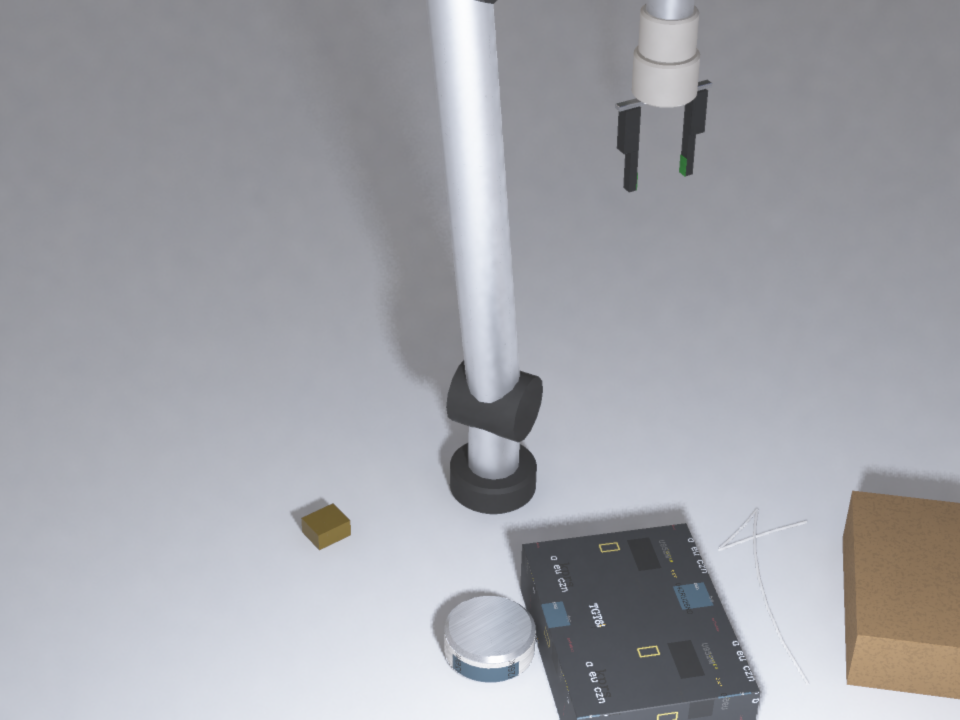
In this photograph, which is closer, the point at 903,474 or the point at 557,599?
the point at 557,599

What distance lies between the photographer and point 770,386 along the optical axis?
1.83 meters

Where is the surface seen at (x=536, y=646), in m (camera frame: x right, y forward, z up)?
(0.053, 1.509, -0.271)

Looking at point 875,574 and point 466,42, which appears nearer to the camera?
point 466,42

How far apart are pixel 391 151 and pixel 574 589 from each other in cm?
94.6

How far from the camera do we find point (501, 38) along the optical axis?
8.347 feet

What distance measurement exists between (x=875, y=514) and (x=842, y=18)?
129.1cm

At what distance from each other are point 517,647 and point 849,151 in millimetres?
1099

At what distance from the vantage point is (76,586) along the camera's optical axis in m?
1.56

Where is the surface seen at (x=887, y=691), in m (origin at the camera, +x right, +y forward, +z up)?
(0.375, 1.470, -0.305)

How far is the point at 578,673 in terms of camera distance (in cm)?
140.1

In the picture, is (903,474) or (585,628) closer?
(585,628)

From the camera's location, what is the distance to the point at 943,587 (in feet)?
4.87

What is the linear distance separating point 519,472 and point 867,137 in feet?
3.08

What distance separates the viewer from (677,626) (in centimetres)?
144.7

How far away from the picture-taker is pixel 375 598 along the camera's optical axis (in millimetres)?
1556

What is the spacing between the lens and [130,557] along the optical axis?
1597 mm
